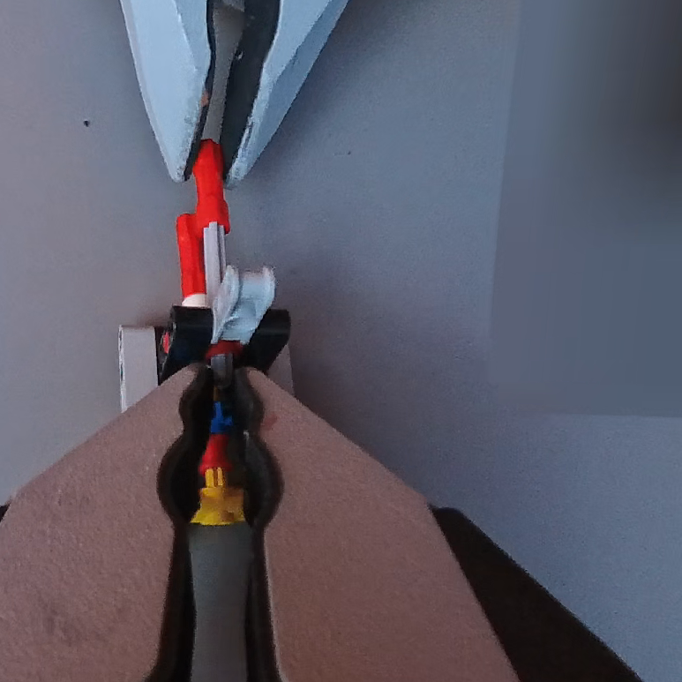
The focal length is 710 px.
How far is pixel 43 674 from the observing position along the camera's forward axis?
6.4 cm

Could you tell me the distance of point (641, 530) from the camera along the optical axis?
183mm

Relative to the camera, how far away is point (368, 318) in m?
0.190

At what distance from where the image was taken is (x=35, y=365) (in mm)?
160

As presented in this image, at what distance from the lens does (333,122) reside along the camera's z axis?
21.5 centimetres

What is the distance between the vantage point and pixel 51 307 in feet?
0.550

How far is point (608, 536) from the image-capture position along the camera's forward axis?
18.0cm

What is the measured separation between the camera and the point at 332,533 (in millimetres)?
90
